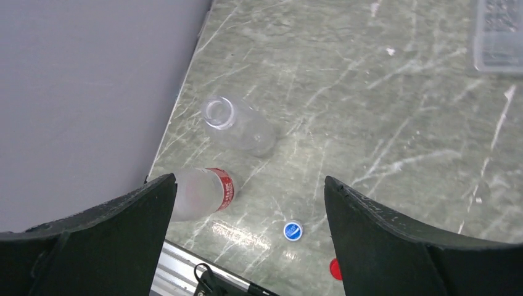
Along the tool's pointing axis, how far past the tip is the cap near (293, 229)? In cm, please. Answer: roughly 8.7 centimeters
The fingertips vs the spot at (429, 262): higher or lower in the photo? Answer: higher
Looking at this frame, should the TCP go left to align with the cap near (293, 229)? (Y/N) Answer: N
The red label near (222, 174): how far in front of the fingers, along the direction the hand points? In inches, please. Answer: roughly 5.5 inches
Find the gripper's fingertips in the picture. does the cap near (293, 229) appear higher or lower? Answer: lower
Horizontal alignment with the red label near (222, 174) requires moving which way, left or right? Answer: left
